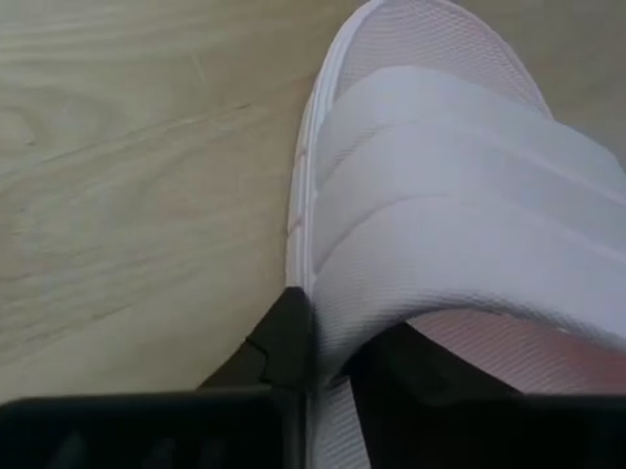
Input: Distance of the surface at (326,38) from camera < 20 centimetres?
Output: yes
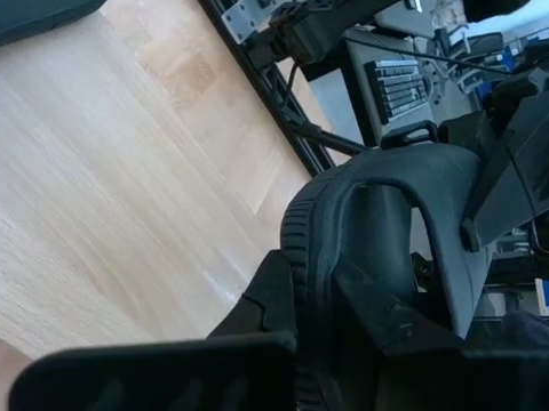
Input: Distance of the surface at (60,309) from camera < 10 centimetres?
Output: no
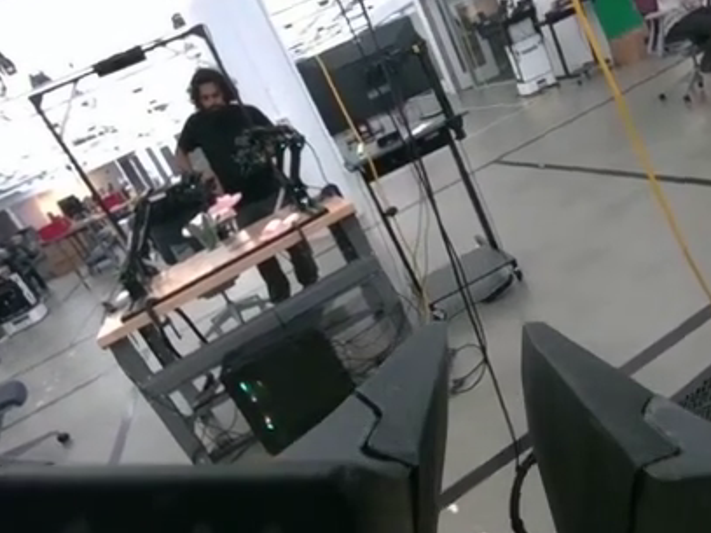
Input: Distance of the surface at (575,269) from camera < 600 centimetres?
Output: yes
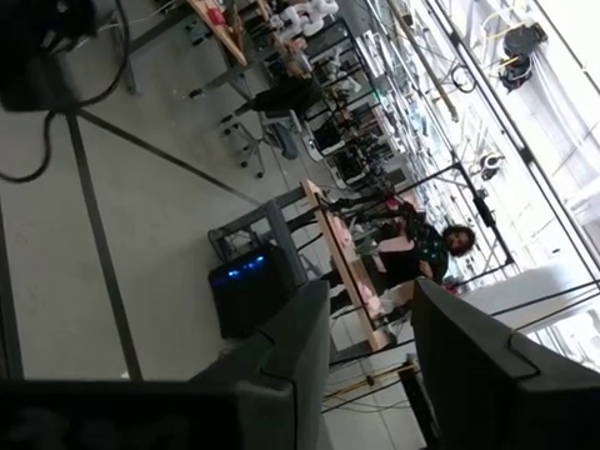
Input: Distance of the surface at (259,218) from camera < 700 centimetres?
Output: yes
